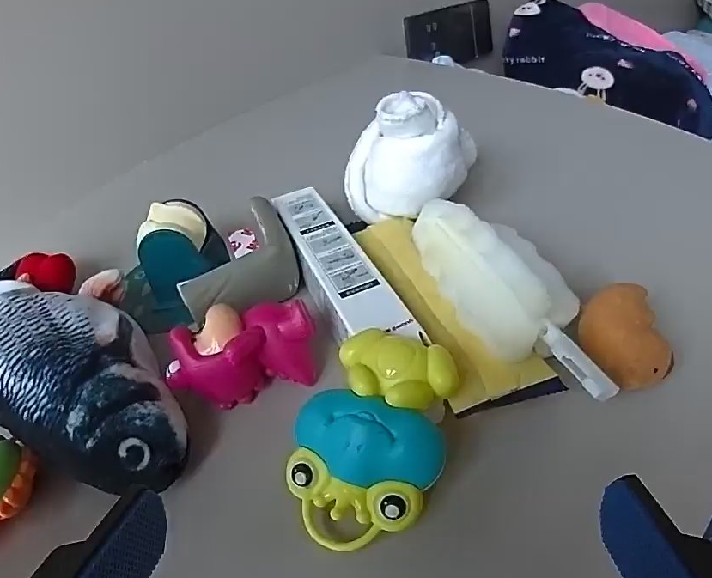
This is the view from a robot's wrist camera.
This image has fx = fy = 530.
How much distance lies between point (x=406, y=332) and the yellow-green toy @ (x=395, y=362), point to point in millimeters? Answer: 25 millimeters
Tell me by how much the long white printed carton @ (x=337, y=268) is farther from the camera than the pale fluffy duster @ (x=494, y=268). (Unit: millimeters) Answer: 41 millimeters
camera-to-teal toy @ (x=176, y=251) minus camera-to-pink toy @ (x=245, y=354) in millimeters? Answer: 59 millimeters
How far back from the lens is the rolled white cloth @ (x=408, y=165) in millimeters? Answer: 265 millimeters
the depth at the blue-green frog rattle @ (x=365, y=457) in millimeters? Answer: 168 millimeters
